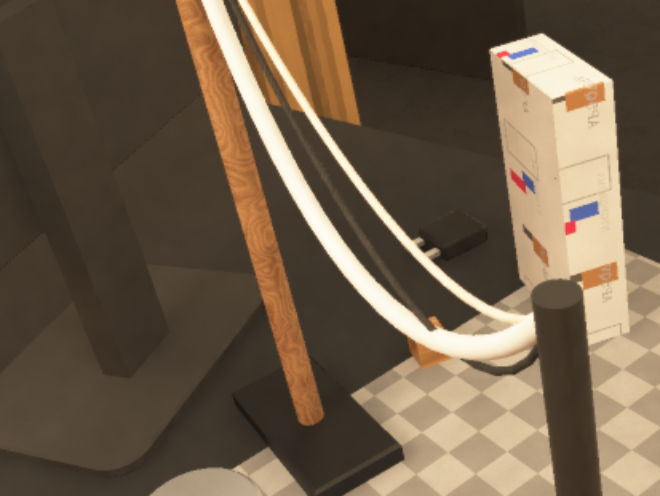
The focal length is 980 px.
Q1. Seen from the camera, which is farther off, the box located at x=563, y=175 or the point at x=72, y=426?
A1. the point at x=72, y=426

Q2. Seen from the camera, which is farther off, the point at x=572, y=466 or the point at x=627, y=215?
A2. the point at x=627, y=215

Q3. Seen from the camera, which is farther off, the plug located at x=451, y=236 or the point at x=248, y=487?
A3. the plug located at x=451, y=236

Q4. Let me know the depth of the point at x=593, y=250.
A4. 61.6 centimetres

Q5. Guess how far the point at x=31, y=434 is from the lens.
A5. 67.8 centimetres

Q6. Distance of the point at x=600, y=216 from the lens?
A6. 60.5 centimetres

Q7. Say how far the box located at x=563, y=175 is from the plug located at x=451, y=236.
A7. 19.3 centimetres

